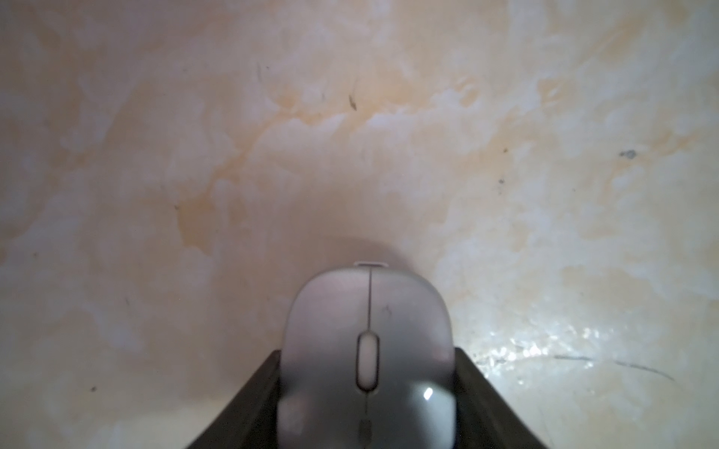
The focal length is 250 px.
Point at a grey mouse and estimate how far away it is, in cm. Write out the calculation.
Pixel: (393, 398)
Endpoints: (281, 355), (454, 355)
Span in pixels = 454 - 281 = 173 px
Real span: about 5.3 cm
Distance = focal length * real span / span in pixels = 250 * 5.3 / 173 = 7.7 cm
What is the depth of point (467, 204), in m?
0.091
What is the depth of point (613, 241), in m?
0.092
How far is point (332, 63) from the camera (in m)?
0.086
